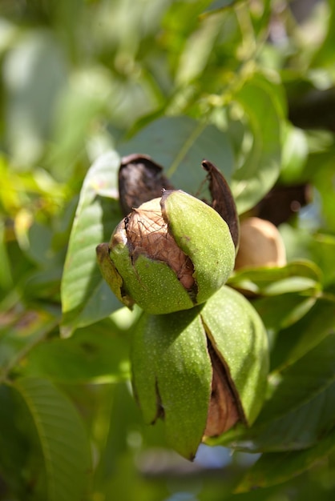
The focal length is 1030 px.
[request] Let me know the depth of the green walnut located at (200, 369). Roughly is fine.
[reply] 0.31 m
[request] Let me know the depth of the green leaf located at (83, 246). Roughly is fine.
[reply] 0.34 m
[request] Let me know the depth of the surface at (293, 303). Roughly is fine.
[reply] 0.37 m
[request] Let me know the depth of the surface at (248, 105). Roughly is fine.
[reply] 0.41 m
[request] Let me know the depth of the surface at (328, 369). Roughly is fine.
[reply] 0.35 m
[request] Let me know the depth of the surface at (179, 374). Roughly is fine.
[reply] 0.31 m
